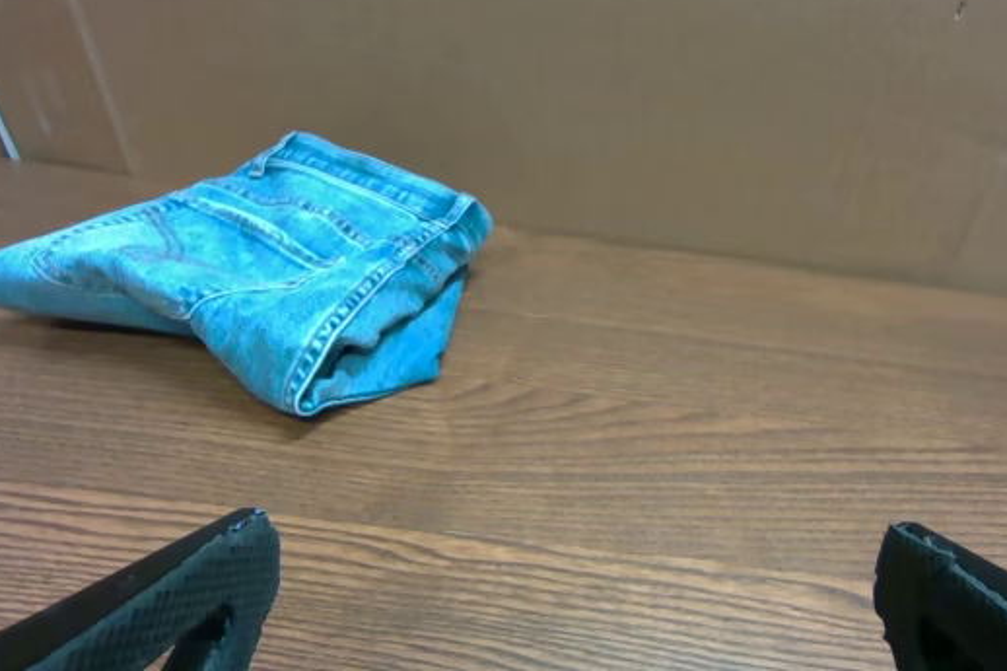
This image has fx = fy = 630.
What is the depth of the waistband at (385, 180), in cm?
48.3
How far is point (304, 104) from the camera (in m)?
0.555
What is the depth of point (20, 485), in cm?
28.5
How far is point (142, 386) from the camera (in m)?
0.353
